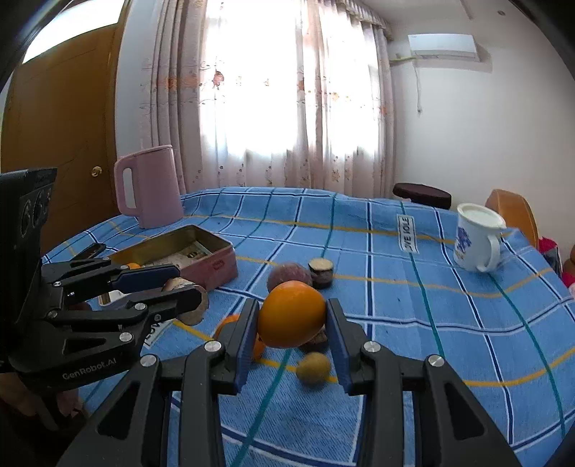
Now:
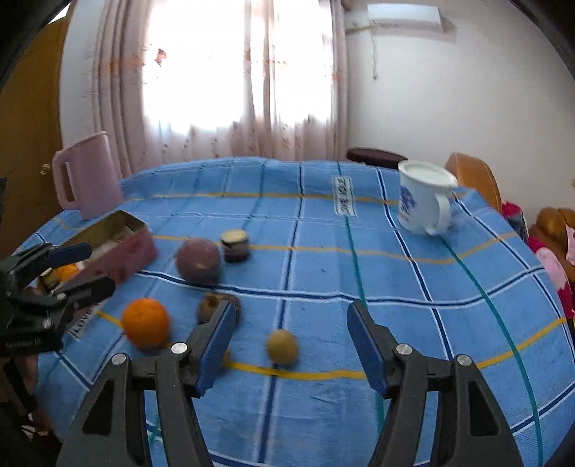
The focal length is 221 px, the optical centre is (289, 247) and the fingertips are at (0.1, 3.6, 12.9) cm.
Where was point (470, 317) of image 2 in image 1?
[513, 341]
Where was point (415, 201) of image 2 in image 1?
[470, 241]
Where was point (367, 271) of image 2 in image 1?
[433, 302]
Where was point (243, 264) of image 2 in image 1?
[328, 290]
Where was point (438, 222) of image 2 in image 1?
[490, 261]
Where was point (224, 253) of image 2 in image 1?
[311, 279]
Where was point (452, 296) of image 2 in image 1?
[499, 324]
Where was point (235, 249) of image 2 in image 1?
[322, 276]
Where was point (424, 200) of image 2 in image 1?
[478, 240]
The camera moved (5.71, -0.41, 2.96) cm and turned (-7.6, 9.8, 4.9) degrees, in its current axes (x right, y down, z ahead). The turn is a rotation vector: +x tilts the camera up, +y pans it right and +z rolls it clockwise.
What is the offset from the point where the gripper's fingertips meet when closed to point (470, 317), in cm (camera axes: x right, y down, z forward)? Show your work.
Match in image 1: (513, 341)
Lens distortion: too large to triangulate
Depth ≈ 16.3 cm
Right of the camera ≈ 18.7 cm
Down from the camera ≈ 7.2 cm
From the fingertips = (right, down, depth) − fingertips = (18.7, 7.2, 16.3) − (0.1, 3.6, 12.9) = (18.6, 3.6, 3.4) cm
Between the fingers? no
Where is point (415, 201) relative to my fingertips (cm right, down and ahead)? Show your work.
Match in image 1: (470, 241)
Lens distortion: too large to triangulate
Depth ≈ 28.1 cm
Right of the camera ≈ 18.3 cm
Down from the camera ≈ -6.7 cm
From the fingertips = (right, down, depth) − fingertips = (18.3, -6.7, 28.1) − (0.1, 3.6, 12.9) = (18.2, -10.3, 15.2) cm
Between the fingers? no
